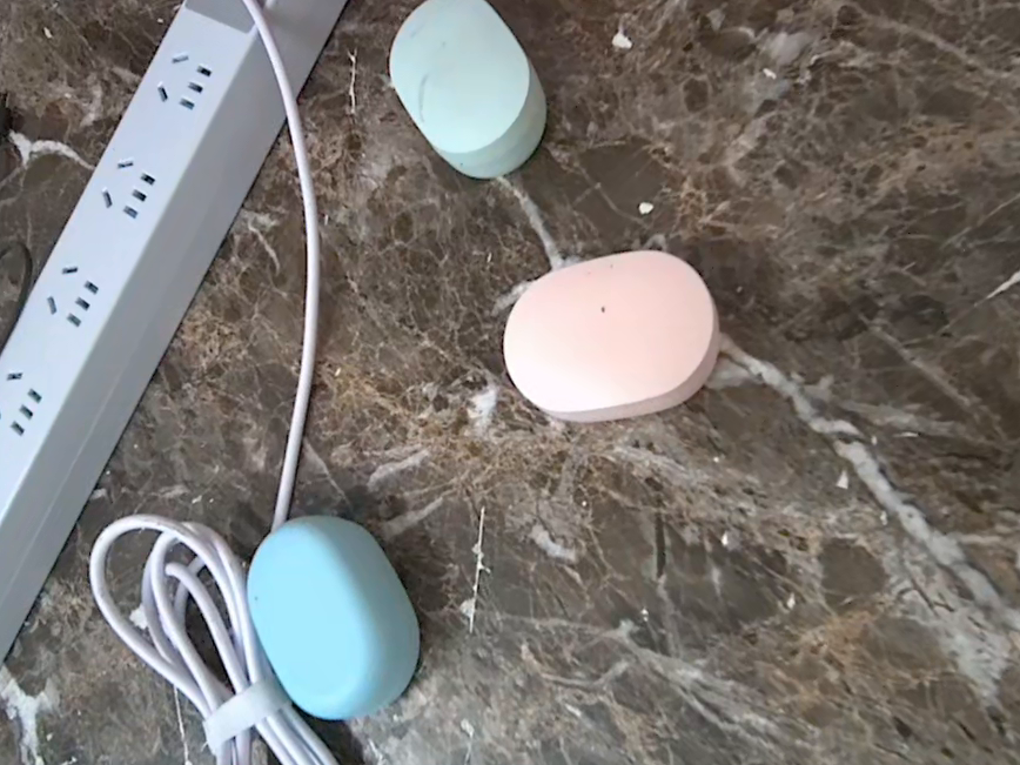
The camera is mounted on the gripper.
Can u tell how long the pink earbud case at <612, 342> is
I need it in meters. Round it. Somewhere around 0.06 m.
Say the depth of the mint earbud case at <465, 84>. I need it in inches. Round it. Its depth is about 10 in.
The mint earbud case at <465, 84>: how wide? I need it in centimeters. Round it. The mint earbud case at <465, 84>: about 4 cm.
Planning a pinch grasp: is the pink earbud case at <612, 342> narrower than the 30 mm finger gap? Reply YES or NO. NO
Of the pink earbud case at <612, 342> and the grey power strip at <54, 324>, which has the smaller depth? The nearer one is the pink earbud case.
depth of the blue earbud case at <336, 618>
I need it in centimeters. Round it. Approximately 23 cm.
